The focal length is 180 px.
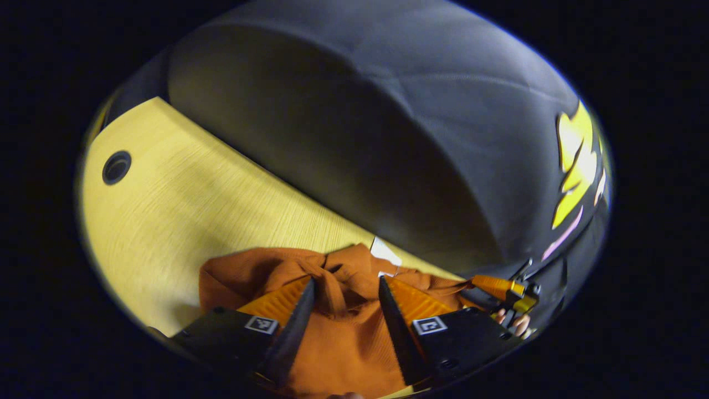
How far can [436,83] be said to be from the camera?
11.5 centimetres

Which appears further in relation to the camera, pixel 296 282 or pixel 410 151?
pixel 410 151

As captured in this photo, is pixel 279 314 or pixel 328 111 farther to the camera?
pixel 328 111

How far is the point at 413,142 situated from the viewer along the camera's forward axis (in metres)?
0.166

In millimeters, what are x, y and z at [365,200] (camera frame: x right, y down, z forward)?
(17, -5, 261)

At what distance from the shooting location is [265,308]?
76 millimetres

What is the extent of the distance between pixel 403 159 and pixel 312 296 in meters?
0.177

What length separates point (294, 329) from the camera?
0.066 metres

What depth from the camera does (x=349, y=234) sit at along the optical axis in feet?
1.016

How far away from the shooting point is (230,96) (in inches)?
5.90

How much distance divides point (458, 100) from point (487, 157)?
7.6cm

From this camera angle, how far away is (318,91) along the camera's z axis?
14.1cm

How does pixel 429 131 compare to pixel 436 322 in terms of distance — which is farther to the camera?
pixel 429 131

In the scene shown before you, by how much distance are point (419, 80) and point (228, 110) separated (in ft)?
0.810

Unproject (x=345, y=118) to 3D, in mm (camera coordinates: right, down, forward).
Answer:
(-9, -100, 164)

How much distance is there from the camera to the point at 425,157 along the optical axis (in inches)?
6.90

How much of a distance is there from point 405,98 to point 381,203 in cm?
16.6

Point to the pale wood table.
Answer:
[182, 216]
